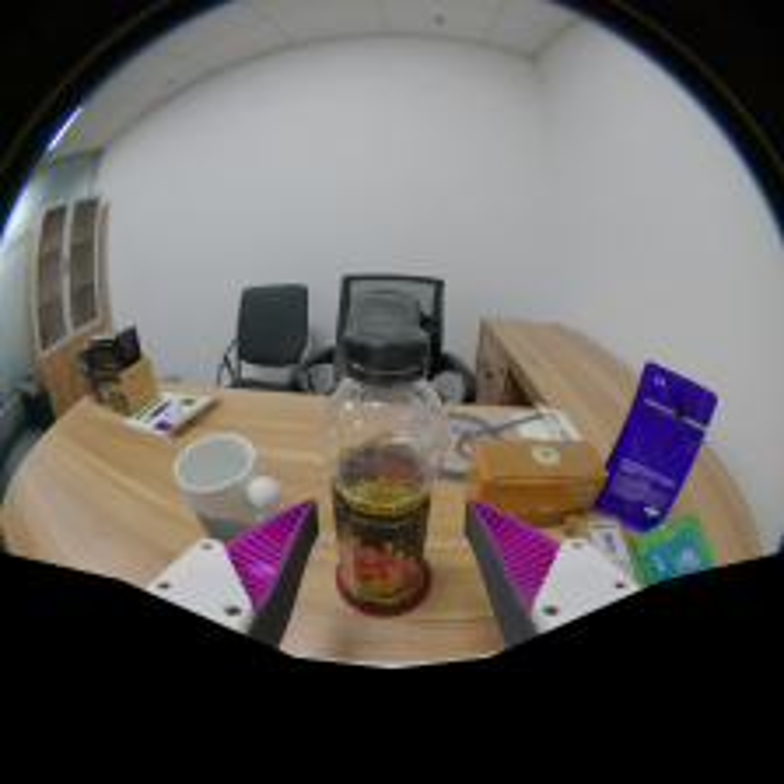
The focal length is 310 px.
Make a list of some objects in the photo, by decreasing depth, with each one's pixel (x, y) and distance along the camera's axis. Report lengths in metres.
1. black office chair: [274, 316], 1.352 m
2. black office chair: [404, 299], 1.065 m
3. white purple booklet: [169, 411], 0.476 m
4. white mug: [222, 481], 0.290 m
5. brown cardboard box: [540, 484], 0.267 m
6. clear plastic bottle: [383, 428], 0.137 m

